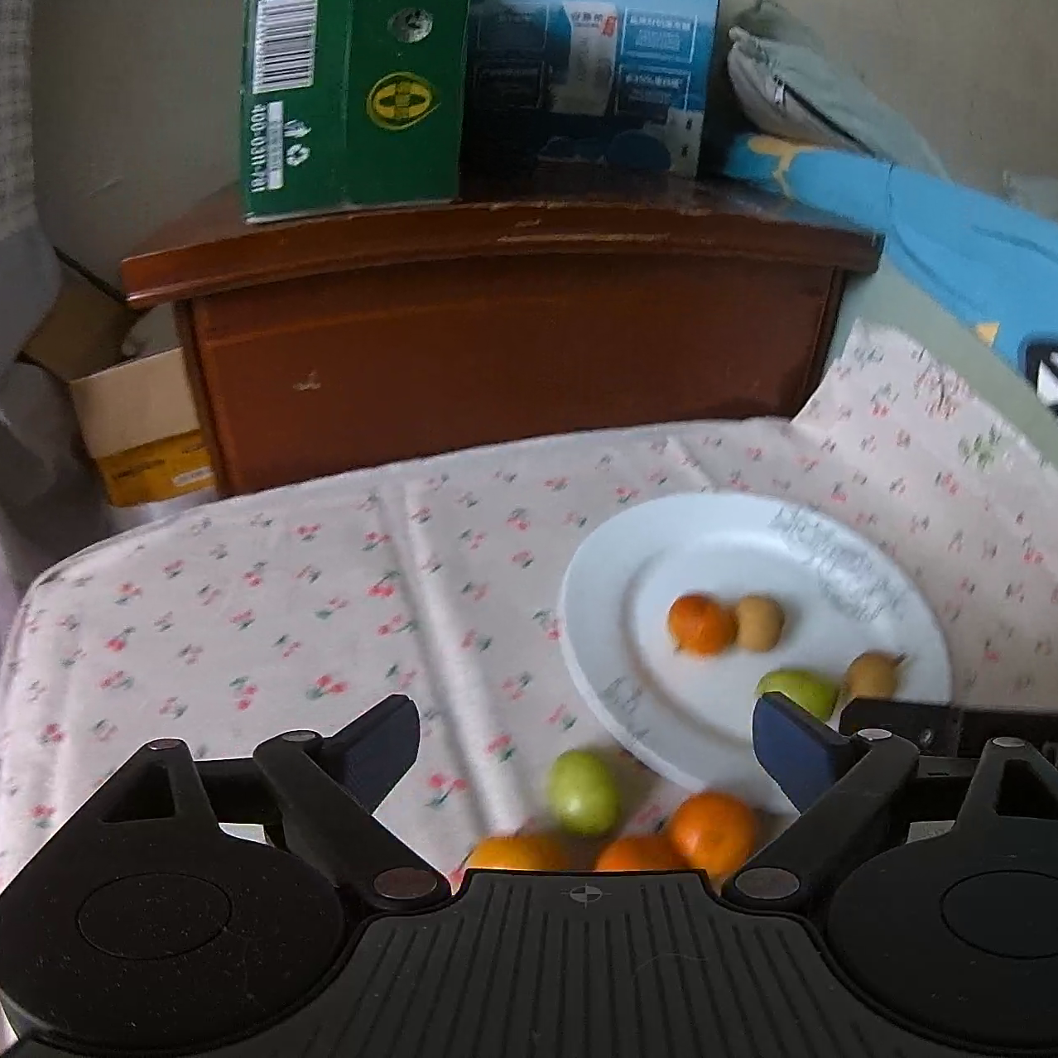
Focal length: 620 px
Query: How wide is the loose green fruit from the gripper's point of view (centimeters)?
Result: 2.8 cm.
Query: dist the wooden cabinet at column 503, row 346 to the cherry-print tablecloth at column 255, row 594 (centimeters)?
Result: 20.4 cm.
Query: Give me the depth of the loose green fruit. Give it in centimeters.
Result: 21.4 cm.
